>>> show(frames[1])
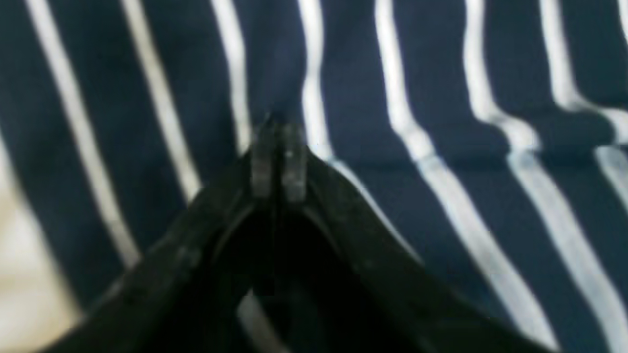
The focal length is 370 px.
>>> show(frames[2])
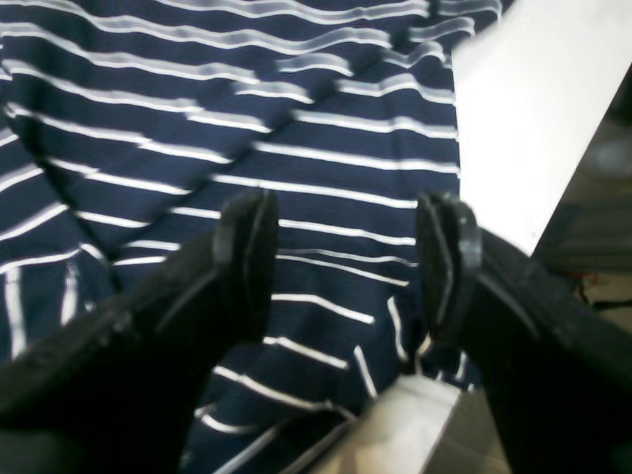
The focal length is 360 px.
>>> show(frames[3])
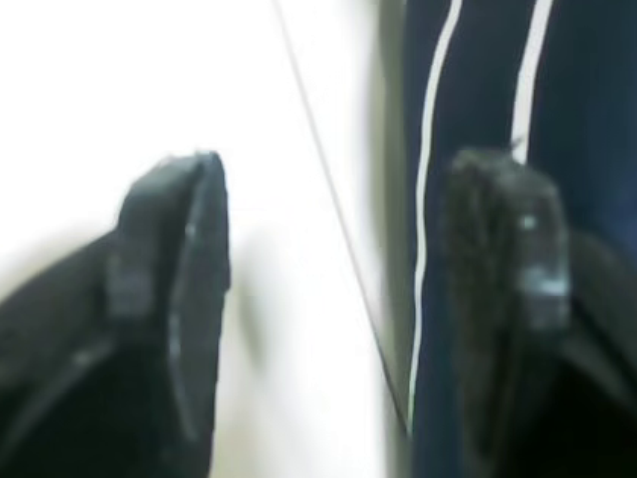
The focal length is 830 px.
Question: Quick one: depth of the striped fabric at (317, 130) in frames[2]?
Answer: around 25.8 cm

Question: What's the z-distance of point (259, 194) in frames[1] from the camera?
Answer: around 8.6 cm

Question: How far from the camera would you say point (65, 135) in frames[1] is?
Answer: around 11.1 cm

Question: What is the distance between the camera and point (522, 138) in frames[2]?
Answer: around 24.4 cm

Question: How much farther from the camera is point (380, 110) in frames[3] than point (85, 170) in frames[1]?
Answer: 7.2 cm

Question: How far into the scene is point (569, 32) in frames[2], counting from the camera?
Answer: around 24.3 cm

